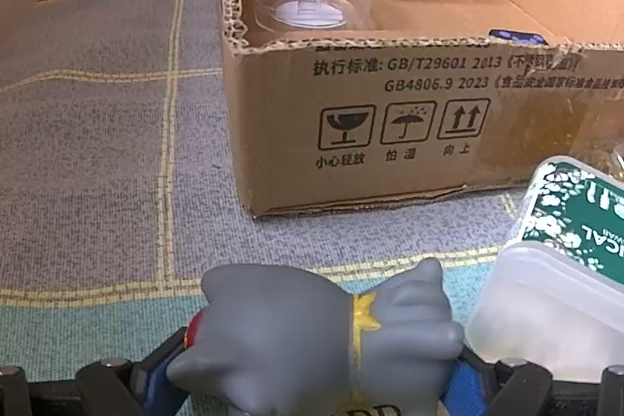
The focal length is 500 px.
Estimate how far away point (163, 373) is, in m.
0.11
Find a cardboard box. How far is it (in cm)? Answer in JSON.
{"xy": [419, 107], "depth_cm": 17.6}
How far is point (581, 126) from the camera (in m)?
0.20
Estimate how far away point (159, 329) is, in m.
0.16
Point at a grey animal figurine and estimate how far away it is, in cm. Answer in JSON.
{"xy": [282, 345], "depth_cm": 11.5}
